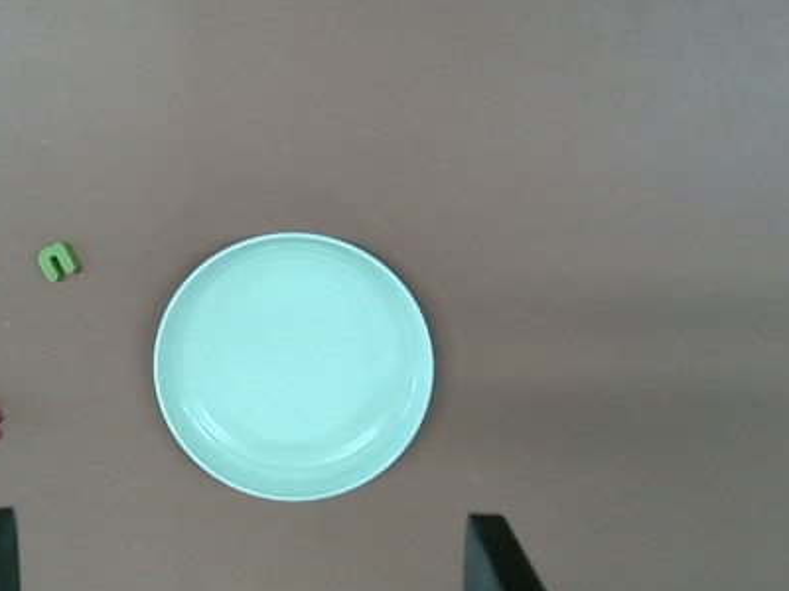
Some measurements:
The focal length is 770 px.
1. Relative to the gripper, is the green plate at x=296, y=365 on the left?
no
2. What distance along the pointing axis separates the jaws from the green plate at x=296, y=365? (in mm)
approx. 392 millimetres
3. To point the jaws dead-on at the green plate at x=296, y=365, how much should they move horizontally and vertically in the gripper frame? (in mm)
right by 13 millimetres, then down by 68 millimetres
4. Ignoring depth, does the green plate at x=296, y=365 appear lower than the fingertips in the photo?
no
